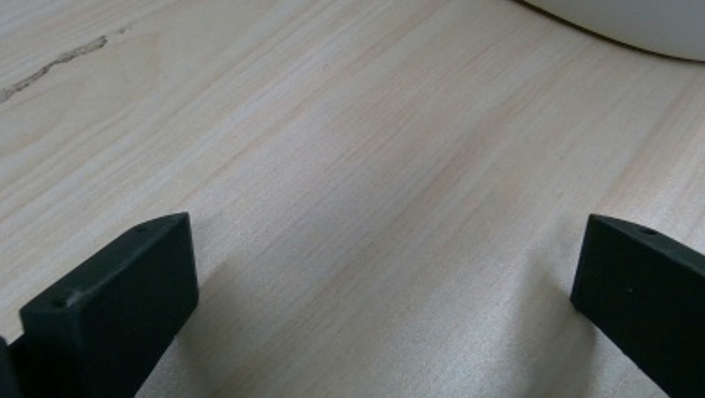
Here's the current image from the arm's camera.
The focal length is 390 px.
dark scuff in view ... true
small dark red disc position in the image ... no small dark red disc visible
